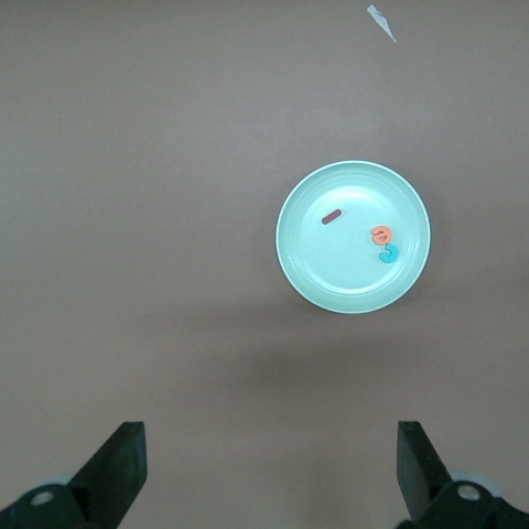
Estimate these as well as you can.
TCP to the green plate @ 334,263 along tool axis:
41 centimetres
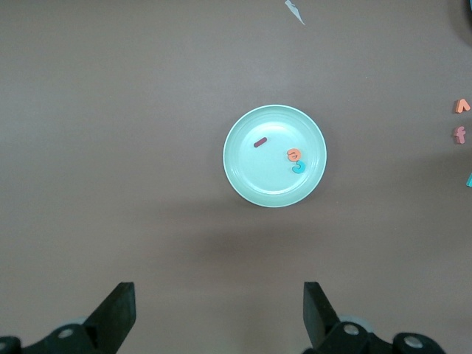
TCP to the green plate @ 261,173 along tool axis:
41 centimetres
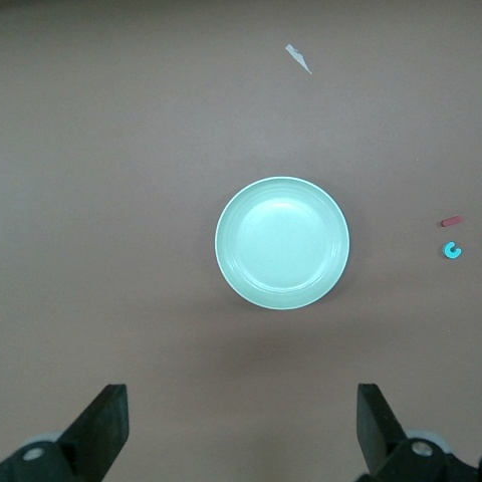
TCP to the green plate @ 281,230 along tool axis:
43 centimetres
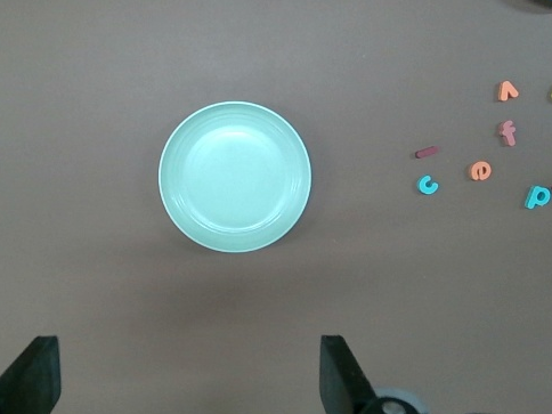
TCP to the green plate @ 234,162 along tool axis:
43 centimetres
